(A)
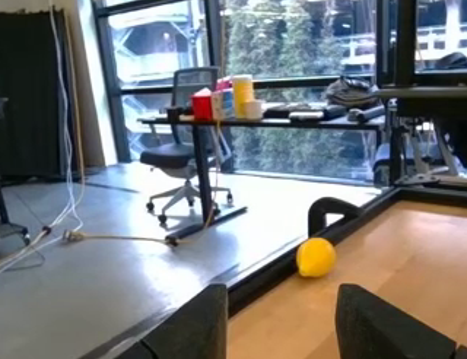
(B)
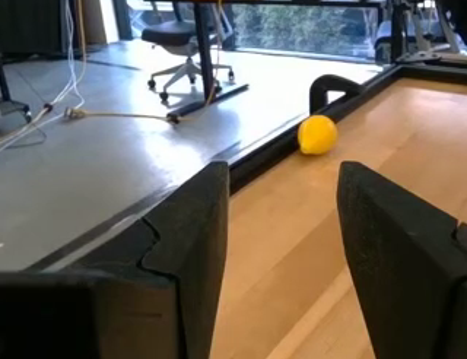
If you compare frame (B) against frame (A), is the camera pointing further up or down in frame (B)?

Down

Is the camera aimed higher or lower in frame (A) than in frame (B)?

Higher

